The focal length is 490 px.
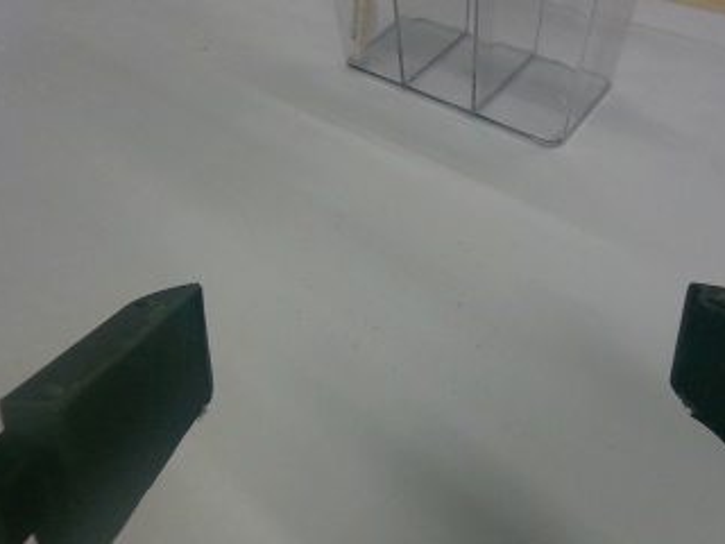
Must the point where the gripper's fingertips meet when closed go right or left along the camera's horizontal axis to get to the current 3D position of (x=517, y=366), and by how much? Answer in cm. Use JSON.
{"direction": "right", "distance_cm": 3.5}

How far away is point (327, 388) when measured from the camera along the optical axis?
6.43 inches

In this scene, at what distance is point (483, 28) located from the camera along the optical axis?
189 mm

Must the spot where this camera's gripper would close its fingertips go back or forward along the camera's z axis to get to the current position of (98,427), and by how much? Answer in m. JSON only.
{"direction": "back", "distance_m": 0.049}

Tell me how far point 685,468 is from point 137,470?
0.14 metres

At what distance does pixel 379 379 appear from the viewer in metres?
0.16

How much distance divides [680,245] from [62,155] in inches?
11.20

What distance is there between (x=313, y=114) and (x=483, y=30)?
3.65 inches

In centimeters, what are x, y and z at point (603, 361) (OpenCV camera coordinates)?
(7.8, 2.9, 15.4)

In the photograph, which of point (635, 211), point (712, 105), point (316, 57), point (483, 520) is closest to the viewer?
point (483, 520)

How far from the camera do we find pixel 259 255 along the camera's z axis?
0.20 metres

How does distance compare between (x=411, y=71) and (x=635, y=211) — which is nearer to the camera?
(x=635, y=211)

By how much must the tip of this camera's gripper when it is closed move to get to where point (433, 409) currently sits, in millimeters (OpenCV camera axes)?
(7, 37, 42)

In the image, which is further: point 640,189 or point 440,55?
point 440,55

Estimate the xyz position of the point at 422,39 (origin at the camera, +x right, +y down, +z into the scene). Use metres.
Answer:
(0.027, -0.103, 0.215)

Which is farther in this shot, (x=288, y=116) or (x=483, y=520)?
(x=288, y=116)

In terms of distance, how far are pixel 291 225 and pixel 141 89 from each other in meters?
0.14

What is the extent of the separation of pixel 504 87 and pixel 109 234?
18.0 centimetres

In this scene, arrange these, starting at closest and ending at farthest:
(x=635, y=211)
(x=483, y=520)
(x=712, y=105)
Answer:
(x=483, y=520) < (x=635, y=211) < (x=712, y=105)

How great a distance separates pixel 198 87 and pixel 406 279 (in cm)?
17.5

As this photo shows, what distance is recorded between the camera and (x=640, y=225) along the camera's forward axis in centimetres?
18.1

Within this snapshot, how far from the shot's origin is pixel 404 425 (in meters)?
0.15

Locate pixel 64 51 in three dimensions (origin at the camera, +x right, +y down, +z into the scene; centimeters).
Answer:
(-18.5, -13.8, 31.8)

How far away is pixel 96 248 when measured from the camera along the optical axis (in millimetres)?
216

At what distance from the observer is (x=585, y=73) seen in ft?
0.61

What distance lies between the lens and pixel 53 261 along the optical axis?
0.21m

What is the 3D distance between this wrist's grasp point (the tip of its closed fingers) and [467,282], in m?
0.07
